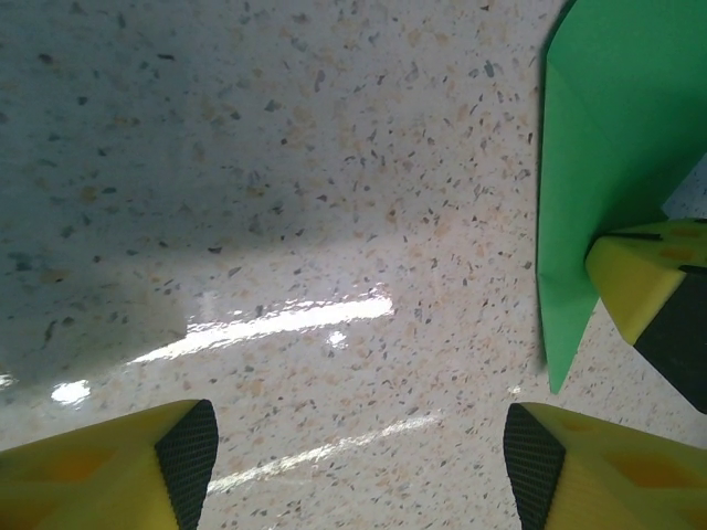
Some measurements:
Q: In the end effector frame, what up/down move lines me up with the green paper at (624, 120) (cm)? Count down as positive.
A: -4.8
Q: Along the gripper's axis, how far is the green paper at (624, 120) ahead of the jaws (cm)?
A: 10.2
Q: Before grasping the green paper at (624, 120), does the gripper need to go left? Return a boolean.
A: False
